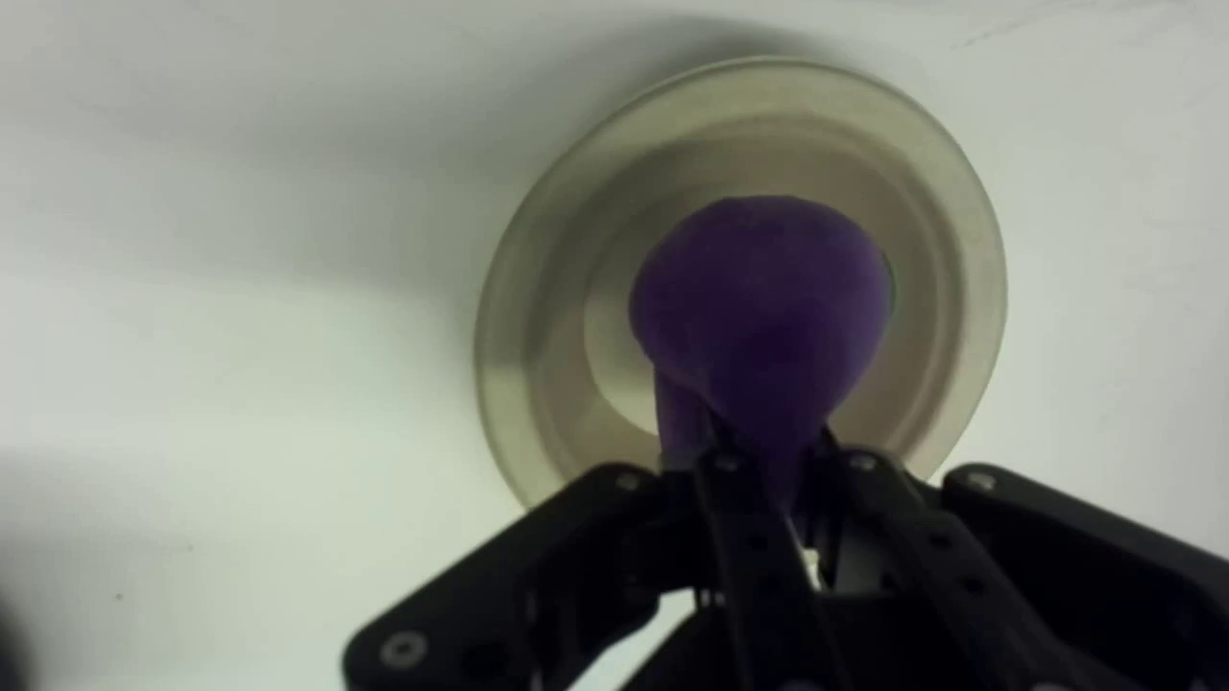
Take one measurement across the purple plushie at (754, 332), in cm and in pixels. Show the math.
Actual span ≈ 5.7 cm
Endpoints: (636, 280), (858, 379)
Apparent span = √((858 − 636)² + (379 − 280)²) = 243 px
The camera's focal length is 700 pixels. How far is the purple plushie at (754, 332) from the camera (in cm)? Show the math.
Depth = focal length × actual span / apparent span = 700 × 5.7 / 243 = 16.4 cm
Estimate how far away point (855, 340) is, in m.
0.150
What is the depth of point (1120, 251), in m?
0.260
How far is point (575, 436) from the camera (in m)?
0.211
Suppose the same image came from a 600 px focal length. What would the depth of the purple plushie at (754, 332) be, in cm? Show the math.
Depth = focal length × actual span / apparent span = 600 × 5.7 / 243 = 14.1 cm
